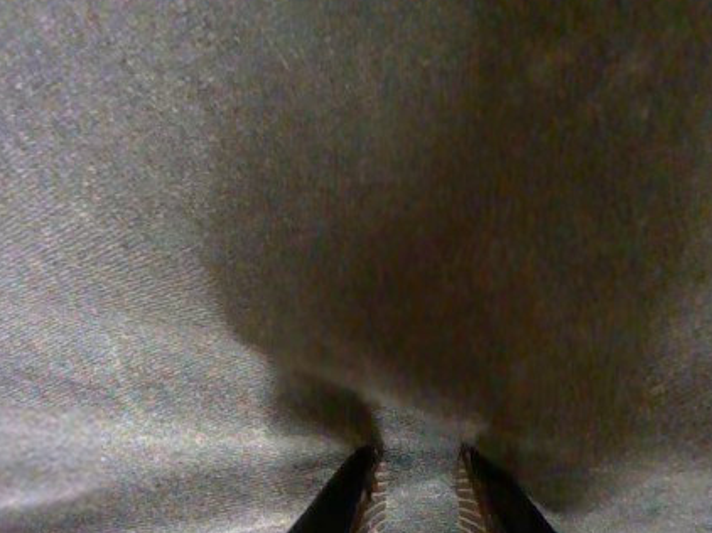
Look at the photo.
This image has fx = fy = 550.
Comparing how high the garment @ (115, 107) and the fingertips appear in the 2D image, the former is higher.
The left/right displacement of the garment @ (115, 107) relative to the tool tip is 4 centimetres left.
